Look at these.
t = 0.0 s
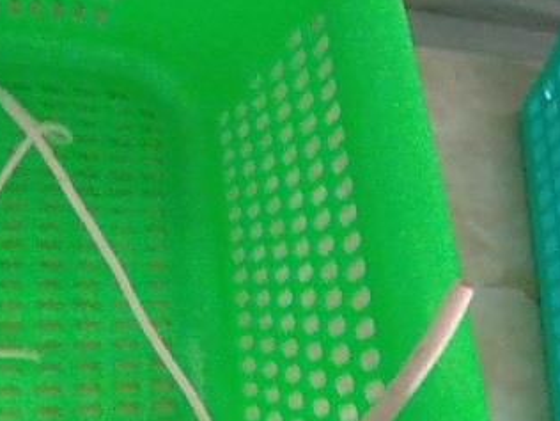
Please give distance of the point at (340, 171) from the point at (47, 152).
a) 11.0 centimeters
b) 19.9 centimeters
a

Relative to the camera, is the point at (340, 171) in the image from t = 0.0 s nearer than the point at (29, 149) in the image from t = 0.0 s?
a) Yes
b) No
a

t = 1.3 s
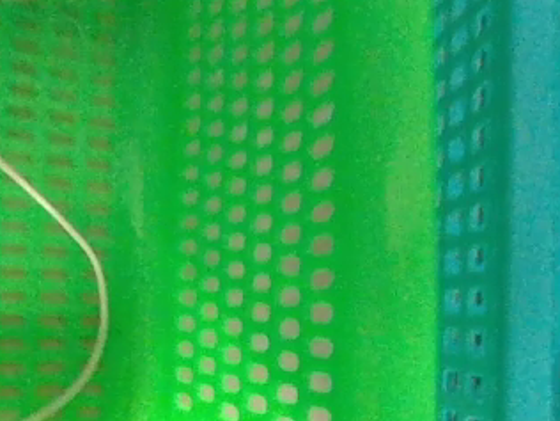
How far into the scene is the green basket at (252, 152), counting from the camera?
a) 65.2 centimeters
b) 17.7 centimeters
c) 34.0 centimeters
b

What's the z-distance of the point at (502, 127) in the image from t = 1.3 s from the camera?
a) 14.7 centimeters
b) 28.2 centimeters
a

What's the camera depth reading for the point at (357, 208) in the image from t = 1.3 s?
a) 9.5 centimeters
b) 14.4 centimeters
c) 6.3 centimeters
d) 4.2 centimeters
b

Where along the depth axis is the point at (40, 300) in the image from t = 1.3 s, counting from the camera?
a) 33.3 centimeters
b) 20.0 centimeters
b

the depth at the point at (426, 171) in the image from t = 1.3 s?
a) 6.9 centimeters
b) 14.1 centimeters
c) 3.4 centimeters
b

